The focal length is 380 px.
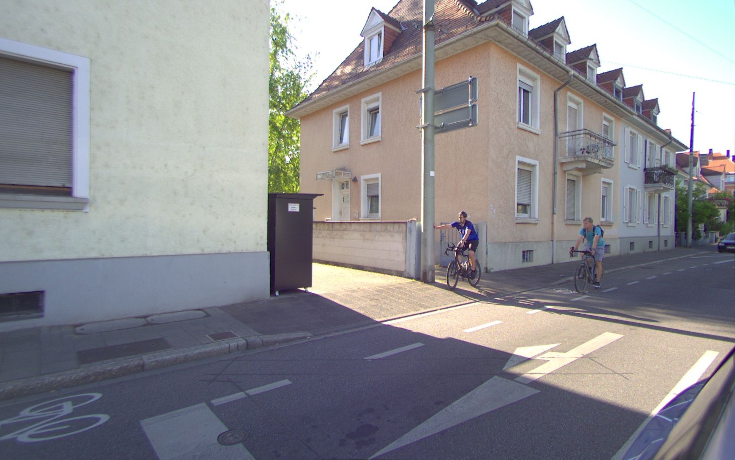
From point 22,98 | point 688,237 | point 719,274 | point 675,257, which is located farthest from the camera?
point 688,237

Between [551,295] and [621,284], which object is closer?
[551,295]

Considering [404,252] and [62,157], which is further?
[404,252]

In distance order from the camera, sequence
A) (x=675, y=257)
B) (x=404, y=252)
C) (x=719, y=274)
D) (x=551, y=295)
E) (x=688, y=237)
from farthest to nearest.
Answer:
(x=688, y=237) → (x=675, y=257) → (x=719, y=274) → (x=404, y=252) → (x=551, y=295)

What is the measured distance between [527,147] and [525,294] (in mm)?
6905

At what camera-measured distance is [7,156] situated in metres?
5.00

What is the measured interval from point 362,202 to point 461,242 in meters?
8.15

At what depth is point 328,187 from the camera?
62.3 feet

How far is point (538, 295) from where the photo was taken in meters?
8.59

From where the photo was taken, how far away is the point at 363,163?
1685cm

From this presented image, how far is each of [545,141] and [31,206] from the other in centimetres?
1506

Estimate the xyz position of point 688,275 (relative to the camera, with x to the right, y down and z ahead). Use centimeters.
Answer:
(1062, 157, 1239)

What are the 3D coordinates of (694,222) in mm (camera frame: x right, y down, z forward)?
(26967, -215, 30908)

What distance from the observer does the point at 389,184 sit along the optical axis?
614 inches

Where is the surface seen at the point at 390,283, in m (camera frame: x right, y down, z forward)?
(0.66, 1.31, 8.99)

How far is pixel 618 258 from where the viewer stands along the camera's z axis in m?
17.0

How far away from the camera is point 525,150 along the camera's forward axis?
13524mm

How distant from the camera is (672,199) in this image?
90.1 feet

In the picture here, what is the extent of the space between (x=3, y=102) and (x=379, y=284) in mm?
7001

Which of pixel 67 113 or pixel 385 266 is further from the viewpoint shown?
pixel 385 266

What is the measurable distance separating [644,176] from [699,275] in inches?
501

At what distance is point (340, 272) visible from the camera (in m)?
10.5

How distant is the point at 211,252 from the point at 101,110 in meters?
2.58
